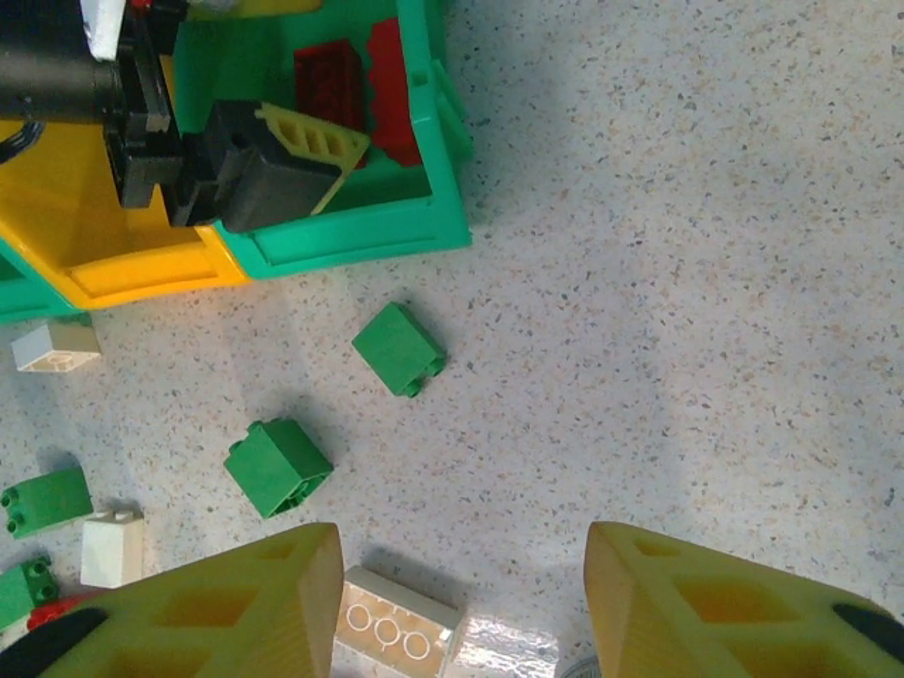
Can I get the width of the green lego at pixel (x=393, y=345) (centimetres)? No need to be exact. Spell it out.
four centimetres

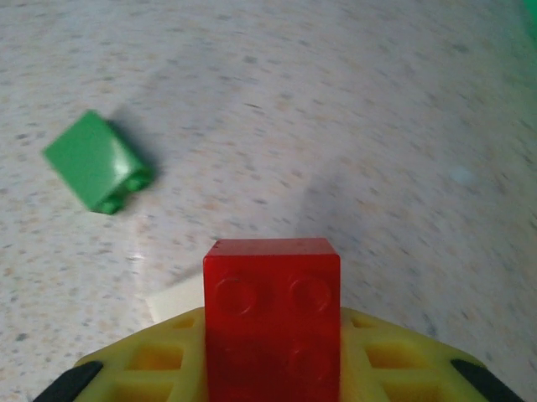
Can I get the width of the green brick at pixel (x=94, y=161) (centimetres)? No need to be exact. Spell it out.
four centimetres

